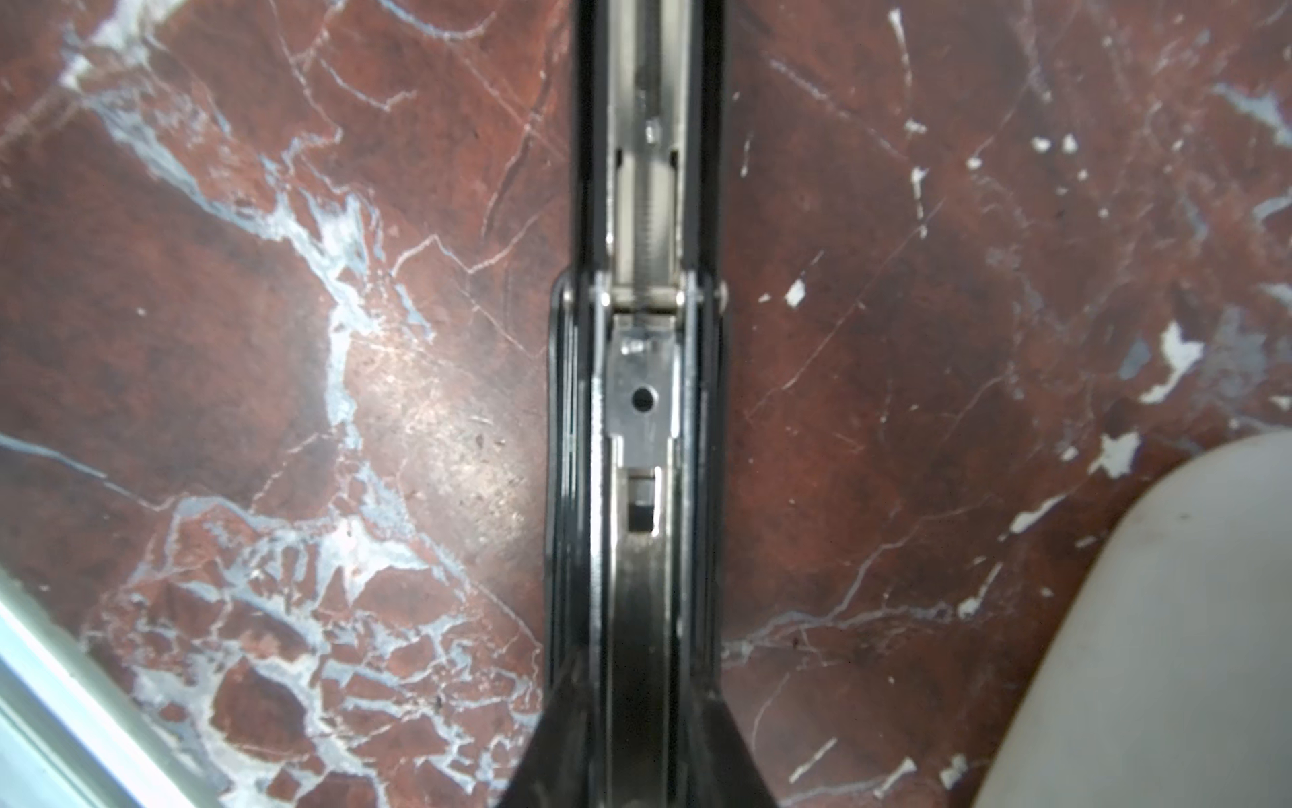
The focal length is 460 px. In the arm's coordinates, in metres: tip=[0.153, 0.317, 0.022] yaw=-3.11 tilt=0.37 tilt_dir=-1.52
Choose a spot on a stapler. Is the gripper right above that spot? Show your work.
Stapler: pixel (644, 392)
Where the gripper would land: (624, 628)
Offset right in the image ≈ 0.004 m
Offset up in the image ≈ 0.054 m
Image right, in the arm's axes = (cos(yaw), sin(yaw)) = (cos(-3.11), sin(-3.11)) = (-1.000, -0.032)
Image up, in the arm's axes = (-sin(yaw), cos(yaw)) = (0.032, -1.000)
Move = offset right × image right + offset up × image up = 0.004 × (-1.000, -0.032) + 0.054 × (0.032, -1.000) = (-0.002, -0.054) m
New position = tip + move = (0.153, 0.317) + (-0.002, -0.054) = (0.151, 0.263) m
Length of the move = √((-0.002)² + (-0.054)²) = 0.054 m
Lined up (within 0.02 m)? 0.054 ≥ 0.02, so no
